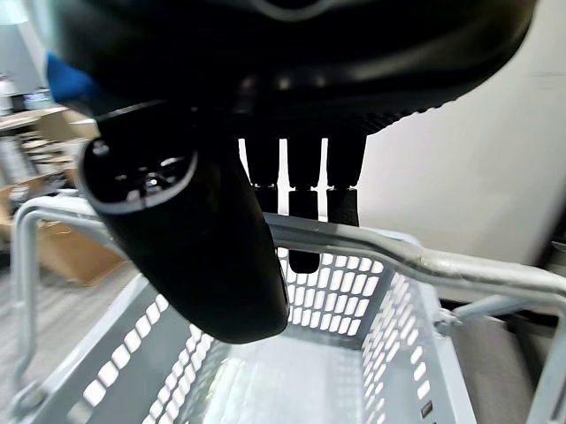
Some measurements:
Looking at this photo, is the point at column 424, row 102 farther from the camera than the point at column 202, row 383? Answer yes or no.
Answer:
No
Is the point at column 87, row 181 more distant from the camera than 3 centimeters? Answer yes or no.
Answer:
Yes
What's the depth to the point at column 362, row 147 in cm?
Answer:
10.3 centimeters
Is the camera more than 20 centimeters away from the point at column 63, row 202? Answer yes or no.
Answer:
No
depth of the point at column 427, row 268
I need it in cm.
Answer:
10.3 centimeters
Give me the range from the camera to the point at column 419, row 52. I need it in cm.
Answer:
5.0 centimeters
